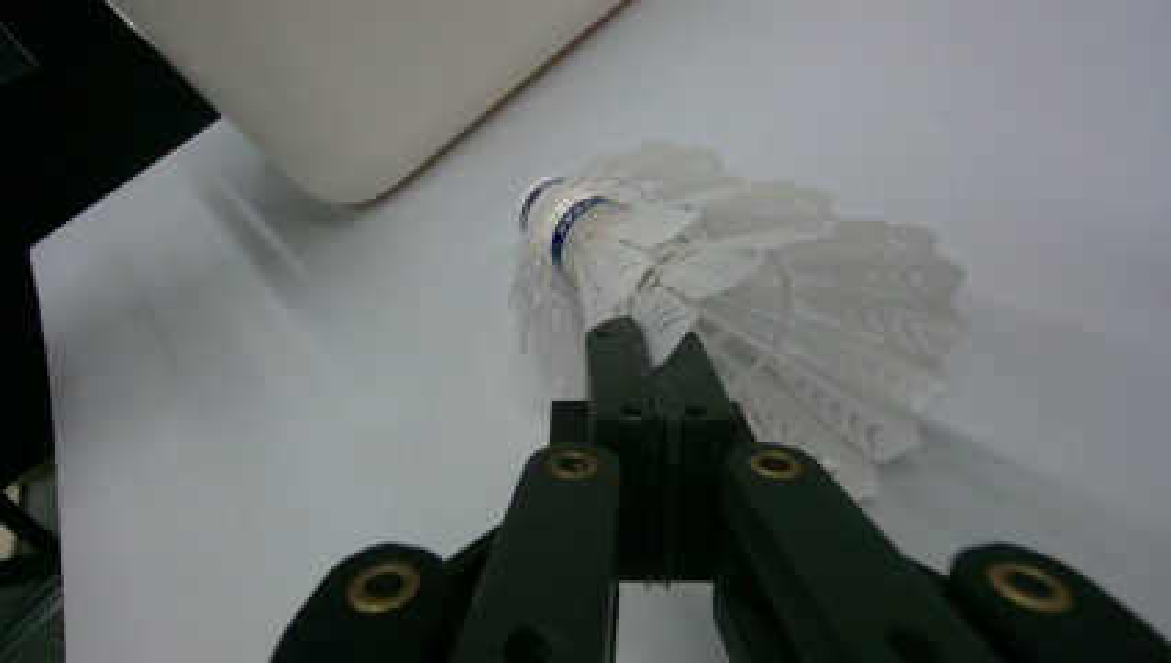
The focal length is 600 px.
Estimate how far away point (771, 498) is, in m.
0.07
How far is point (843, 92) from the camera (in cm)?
19.7
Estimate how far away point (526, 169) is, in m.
0.24
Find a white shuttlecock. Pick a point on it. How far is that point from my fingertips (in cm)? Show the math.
Where the fingertips would meet: at (632, 365), depth ≈ 11.2 cm
White shuttlecock: at (686, 247), depth ≈ 12.7 cm
Forward = object depth - fingertip depth = 12.7 - 11.2 = 1.5 cm
Right of the fingertips ≈ 1.3 cm
Down from the fingertips ≈ -2.4 cm
Distance = √(forward² + right² + down²) = √(1.5² + 1.3² + (-2.4)²) = 3.1 cm
